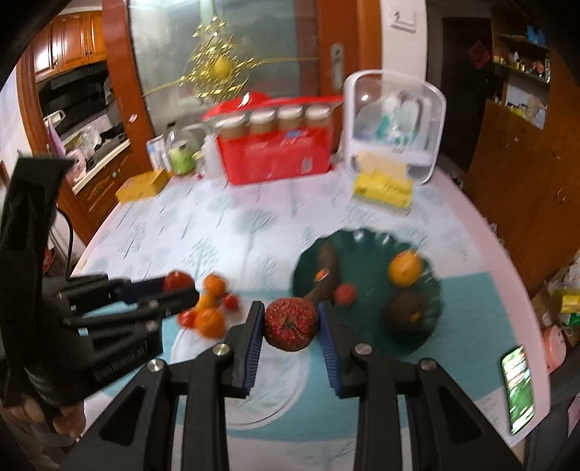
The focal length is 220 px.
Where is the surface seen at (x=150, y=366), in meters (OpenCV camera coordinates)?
(-0.052, 0.043, 0.061)

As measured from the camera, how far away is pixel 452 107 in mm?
1772

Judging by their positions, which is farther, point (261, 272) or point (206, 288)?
point (261, 272)

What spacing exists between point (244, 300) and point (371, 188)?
34.0cm

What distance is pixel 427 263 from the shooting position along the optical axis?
322 mm

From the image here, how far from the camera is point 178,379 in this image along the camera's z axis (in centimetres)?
6.0

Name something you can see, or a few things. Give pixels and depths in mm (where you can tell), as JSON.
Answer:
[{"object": "small red fruit", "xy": [343, 294], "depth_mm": 296}, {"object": "orange fruit", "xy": [403, 268], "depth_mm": 297}, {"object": "brown elongated fruit", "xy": [326, 275], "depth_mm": 311}, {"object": "wrinkled dark red fruit", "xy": [290, 322], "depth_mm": 104}, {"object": "dark round fruit", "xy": [405, 311], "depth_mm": 235}, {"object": "phone", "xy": [518, 389]}]

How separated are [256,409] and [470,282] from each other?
0.415 meters

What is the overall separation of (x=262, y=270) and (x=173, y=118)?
0.637m

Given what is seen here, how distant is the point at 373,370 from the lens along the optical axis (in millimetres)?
63

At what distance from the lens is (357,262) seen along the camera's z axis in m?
0.363

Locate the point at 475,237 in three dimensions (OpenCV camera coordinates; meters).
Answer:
(0.432, -0.027, 0.384)

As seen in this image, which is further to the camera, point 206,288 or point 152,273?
point 152,273

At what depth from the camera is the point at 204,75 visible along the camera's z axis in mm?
486

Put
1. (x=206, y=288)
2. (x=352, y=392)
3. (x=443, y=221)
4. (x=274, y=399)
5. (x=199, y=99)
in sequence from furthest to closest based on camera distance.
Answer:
(x=199, y=99)
(x=443, y=221)
(x=206, y=288)
(x=274, y=399)
(x=352, y=392)

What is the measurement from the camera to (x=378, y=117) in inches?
19.10

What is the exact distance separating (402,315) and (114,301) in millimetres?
295

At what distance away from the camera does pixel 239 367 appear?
7.1cm
